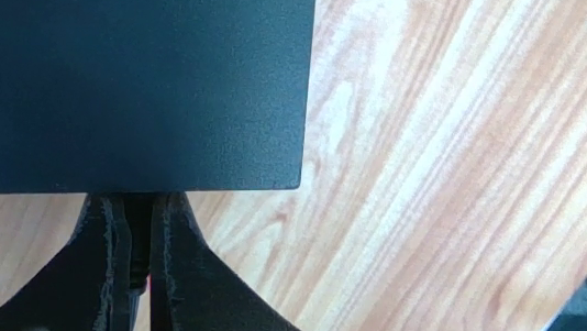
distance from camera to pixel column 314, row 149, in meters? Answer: About 0.165 meters.
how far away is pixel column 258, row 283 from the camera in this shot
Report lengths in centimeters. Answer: Close to 17.9 centimeters.
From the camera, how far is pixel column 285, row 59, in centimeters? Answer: 12.0 centimeters or so.
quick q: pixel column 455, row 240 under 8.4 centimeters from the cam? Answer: No
